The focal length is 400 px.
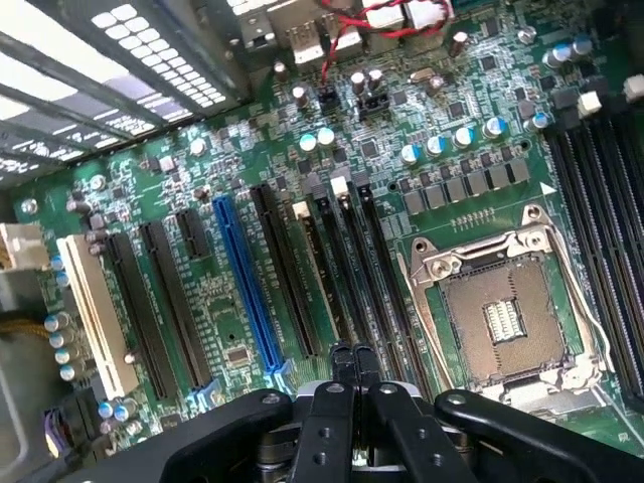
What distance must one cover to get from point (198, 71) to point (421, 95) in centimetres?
10.5

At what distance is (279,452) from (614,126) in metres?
0.199

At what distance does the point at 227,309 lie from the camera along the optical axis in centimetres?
20.7

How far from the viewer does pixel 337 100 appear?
18.6 centimetres

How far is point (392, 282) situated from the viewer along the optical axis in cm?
19.4

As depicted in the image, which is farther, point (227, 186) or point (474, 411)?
point (227, 186)

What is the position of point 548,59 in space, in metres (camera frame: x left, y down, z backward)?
(-0.108, -0.088, -0.185)

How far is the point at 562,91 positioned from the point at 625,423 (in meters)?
0.162

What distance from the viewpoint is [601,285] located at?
0.613 ft

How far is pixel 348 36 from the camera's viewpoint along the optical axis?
180 millimetres

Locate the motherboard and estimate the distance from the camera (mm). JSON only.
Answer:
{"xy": [403, 132], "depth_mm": 195}

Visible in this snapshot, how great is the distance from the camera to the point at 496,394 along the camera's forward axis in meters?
0.195

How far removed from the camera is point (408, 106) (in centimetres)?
19.4

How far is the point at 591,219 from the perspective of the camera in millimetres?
188

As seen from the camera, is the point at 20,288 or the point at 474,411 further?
the point at 20,288

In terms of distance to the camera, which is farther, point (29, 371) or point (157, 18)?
point (29, 371)

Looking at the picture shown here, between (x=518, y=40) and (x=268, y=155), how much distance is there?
0.439 feet

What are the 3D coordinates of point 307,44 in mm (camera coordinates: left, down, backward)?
(6, -93, -181)
